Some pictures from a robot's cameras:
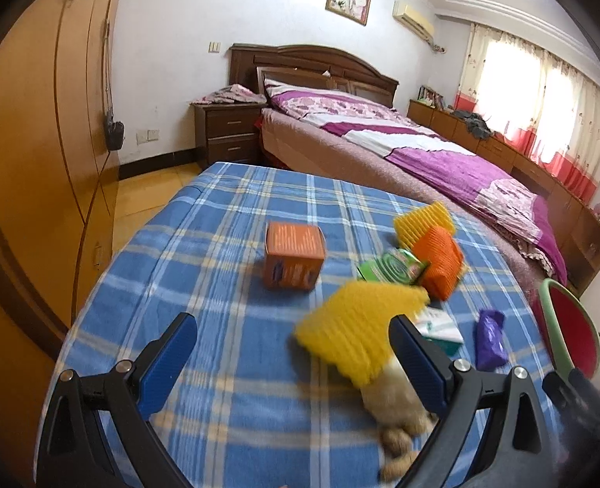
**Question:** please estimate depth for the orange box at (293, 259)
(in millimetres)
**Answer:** 193 mm

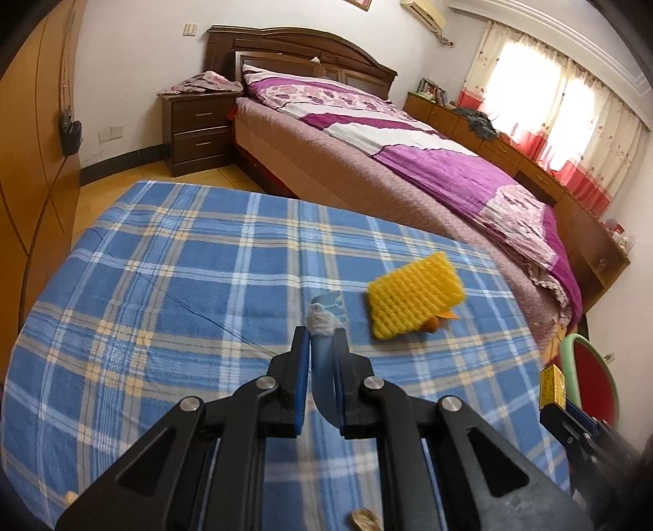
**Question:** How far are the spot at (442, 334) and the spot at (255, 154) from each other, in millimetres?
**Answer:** 1322 mm

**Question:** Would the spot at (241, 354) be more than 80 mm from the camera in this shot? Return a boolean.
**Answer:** true

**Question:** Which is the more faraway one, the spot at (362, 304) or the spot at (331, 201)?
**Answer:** the spot at (331, 201)

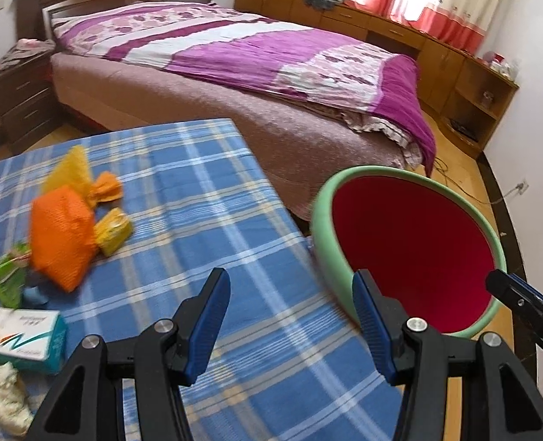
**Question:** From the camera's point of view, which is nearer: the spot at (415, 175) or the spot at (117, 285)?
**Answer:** the spot at (117, 285)

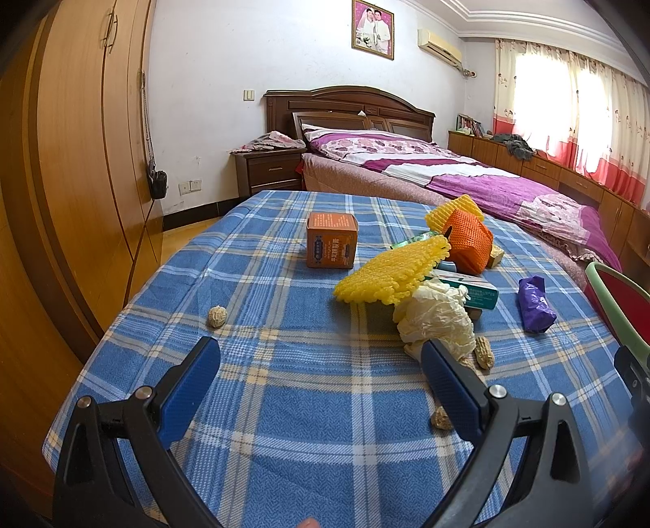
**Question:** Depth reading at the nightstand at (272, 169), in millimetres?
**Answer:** 1589 mm

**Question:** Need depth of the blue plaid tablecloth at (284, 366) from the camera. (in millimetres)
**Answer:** 156 mm

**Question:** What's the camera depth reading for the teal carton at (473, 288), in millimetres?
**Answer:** 176 mm

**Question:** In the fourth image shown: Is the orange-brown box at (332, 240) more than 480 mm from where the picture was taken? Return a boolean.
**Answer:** false

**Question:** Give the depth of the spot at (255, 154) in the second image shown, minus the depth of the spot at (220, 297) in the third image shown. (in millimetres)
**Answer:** 1132 mm

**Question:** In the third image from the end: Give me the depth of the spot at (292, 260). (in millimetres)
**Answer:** 236 mm

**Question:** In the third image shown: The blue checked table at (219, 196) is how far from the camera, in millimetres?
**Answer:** 289 mm

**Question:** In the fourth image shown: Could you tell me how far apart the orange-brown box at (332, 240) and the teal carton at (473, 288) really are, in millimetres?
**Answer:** 137 mm

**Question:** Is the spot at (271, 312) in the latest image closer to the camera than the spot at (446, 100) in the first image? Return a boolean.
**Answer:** true

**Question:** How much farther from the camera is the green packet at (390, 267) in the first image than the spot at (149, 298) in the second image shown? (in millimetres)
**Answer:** 62 mm

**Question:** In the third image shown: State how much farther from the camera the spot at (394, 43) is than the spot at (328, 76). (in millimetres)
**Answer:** 1430 mm

